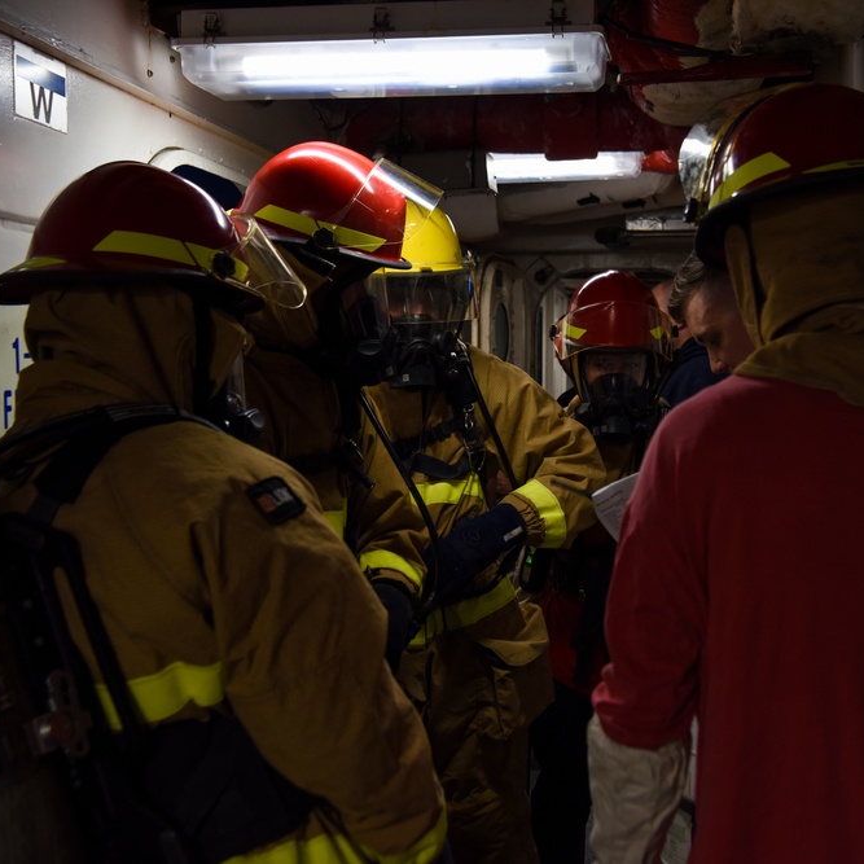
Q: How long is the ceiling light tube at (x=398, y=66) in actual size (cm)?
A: ~72.1 cm
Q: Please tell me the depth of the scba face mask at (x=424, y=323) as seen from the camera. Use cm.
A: ~166.5 cm
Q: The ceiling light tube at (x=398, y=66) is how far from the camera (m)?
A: ~1.820 m
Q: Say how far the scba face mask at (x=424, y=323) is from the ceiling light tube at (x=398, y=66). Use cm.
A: ~48.2 cm
